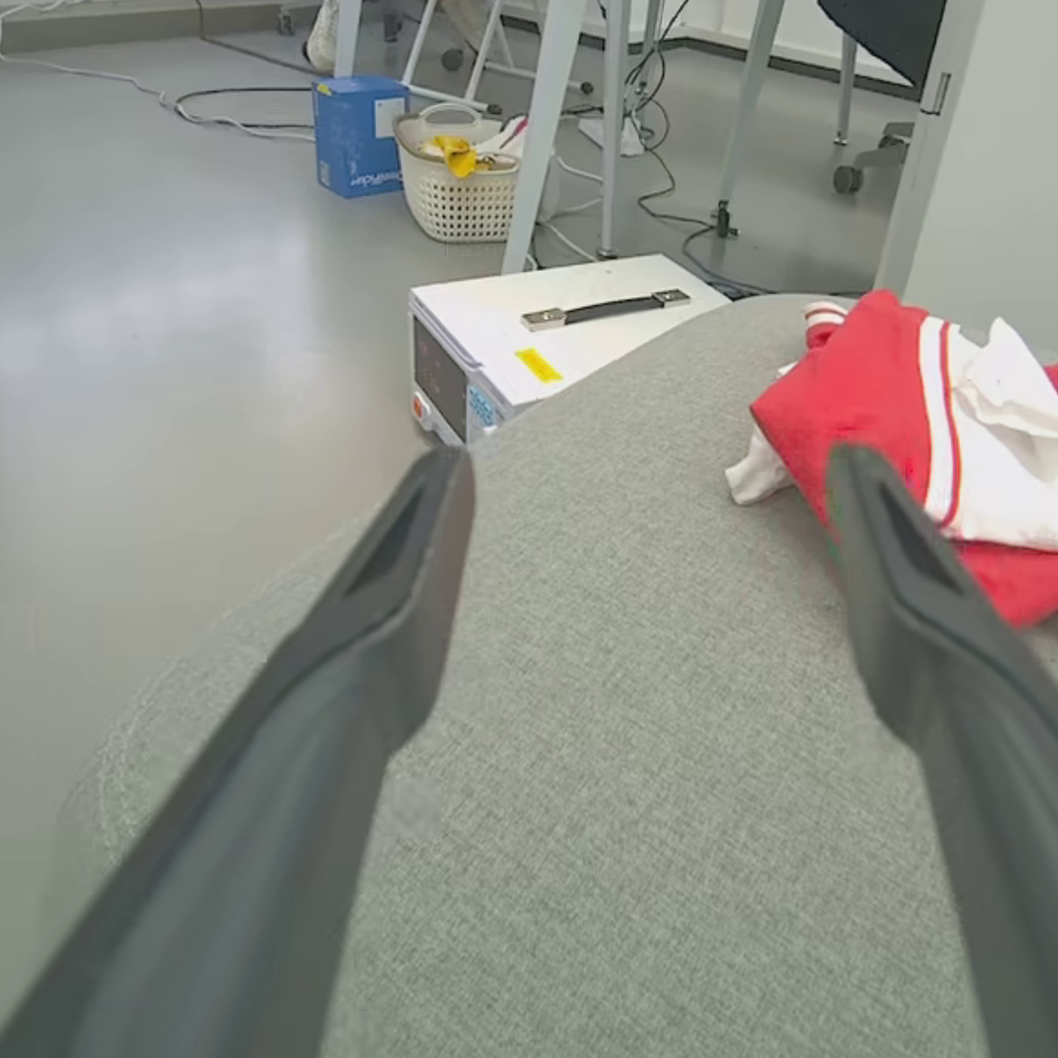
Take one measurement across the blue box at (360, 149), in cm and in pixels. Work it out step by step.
Real size ~ 18.7 cm
Opposite edges: (360, 77), (360, 196)
Size in pixels = 196 - 77 = 119 px
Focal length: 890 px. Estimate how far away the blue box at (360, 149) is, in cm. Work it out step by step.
Distance from the camera = focal length * real size / size in pixels = 890 * 18.7 / 119 = 139.9 cm
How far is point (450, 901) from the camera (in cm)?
20.6
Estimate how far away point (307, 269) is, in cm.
128.1
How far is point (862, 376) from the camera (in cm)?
33.0
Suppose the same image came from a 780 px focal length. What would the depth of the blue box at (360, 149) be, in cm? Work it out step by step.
Distance from the camera = focal length * real size / size in pixels = 780 * 18.7 / 119 = 122.6 cm
